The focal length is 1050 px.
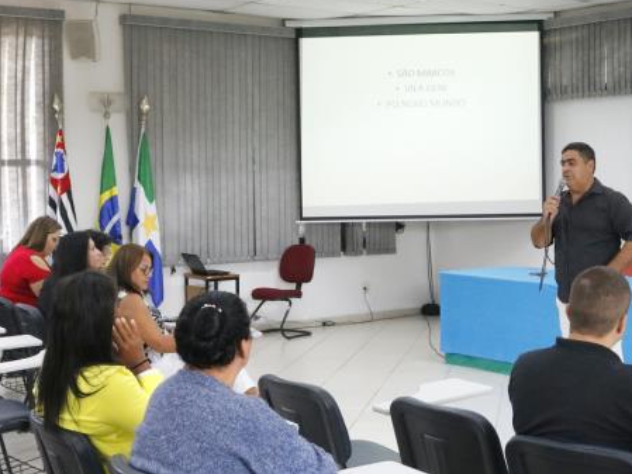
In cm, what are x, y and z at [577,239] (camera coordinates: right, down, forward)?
(140, 1, 549)

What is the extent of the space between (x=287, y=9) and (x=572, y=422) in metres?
7.68

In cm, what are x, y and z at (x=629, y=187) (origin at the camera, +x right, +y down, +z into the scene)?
(290, -46, 945)

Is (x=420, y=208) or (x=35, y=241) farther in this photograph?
(x=420, y=208)

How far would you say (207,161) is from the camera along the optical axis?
33.7 feet

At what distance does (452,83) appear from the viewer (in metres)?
10.1

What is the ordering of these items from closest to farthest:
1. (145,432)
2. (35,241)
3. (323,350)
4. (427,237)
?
(145,432), (35,241), (323,350), (427,237)

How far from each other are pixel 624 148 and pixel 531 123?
946mm

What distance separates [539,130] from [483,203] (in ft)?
2.94

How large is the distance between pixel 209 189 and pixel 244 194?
0.37 meters

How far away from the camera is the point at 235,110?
34.0ft

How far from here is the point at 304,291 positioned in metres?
10.8

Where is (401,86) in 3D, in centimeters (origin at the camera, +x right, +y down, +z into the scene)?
(84, -147, 1021)

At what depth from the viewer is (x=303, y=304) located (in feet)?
35.4

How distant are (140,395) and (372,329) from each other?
726cm

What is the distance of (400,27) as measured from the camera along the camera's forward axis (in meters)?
10.1

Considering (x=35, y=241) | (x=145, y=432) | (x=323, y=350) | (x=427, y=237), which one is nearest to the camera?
(x=145, y=432)

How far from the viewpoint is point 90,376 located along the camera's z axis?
3.31 metres

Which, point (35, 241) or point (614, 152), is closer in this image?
point (35, 241)

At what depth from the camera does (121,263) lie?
14.8ft

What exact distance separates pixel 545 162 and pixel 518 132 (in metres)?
0.43

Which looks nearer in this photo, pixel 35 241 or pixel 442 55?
pixel 35 241

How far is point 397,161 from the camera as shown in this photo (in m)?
10.3
